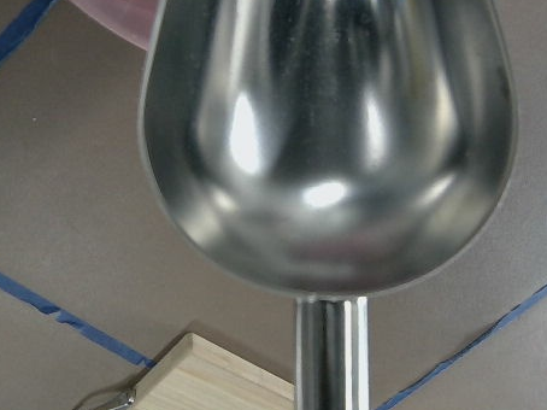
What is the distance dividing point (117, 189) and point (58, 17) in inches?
4.00

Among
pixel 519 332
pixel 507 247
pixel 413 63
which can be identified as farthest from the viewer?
pixel 519 332

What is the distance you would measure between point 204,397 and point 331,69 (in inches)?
14.03

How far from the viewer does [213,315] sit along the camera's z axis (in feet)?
1.285

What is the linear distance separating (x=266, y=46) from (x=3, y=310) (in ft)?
1.049

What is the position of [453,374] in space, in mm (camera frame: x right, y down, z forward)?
(151, 142, 475)

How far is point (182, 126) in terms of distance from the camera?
0.355ft

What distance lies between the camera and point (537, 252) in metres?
0.419

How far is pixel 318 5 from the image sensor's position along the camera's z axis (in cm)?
10.1

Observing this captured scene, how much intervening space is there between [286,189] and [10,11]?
0.742ft

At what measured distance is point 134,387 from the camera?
16.12 inches

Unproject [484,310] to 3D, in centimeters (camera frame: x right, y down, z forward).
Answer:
(16.7, 8.3, 44.2)

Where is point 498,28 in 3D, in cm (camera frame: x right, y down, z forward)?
(4.4, -3.5, 10.7)

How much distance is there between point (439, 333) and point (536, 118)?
0.608ft

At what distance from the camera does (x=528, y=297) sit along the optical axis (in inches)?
17.42

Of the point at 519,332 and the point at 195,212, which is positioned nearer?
the point at 195,212

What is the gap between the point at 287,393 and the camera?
435 mm

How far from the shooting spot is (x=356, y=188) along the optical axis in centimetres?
10.3

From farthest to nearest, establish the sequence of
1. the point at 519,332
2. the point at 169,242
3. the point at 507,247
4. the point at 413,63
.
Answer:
the point at 519,332 > the point at 507,247 > the point at 169,242 > the point at 413,63

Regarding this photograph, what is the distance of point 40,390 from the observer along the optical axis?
0.397 metres

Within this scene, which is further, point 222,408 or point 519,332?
point 519,332

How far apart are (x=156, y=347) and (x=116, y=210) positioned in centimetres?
11.6

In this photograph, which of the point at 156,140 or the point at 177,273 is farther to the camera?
the point at 177,273
